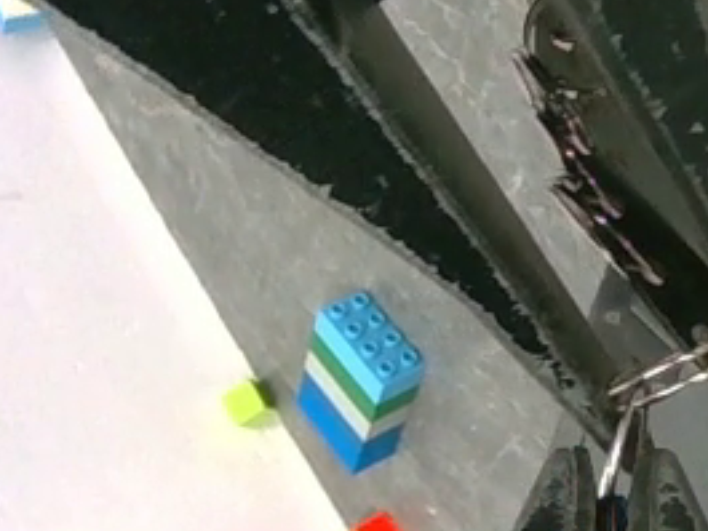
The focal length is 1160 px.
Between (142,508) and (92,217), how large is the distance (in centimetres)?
22.6

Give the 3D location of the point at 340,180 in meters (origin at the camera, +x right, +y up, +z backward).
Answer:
(-0.001, 0.009, -0.123)

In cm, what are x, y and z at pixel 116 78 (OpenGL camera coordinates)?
(-16.3, 13.4, -90.2)

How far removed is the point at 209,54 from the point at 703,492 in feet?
0.981

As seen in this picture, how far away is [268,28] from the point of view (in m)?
0.114

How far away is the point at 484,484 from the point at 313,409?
0.128 metres

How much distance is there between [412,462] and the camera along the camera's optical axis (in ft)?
2.412

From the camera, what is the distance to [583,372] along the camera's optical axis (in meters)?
0.138

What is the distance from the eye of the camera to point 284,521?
0.865 m

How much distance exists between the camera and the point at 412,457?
0.733 metres

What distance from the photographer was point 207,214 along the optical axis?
2.807ft

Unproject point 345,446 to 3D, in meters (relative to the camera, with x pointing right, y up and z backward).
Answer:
(-0.002, -0.112, -0.728)

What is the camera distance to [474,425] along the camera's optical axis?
2.171 ft

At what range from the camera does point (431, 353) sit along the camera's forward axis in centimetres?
67.3

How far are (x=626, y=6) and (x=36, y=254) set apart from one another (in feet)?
2.712

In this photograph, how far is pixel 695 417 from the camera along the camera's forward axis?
359 millimetres

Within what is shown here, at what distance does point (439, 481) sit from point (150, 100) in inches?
13.67
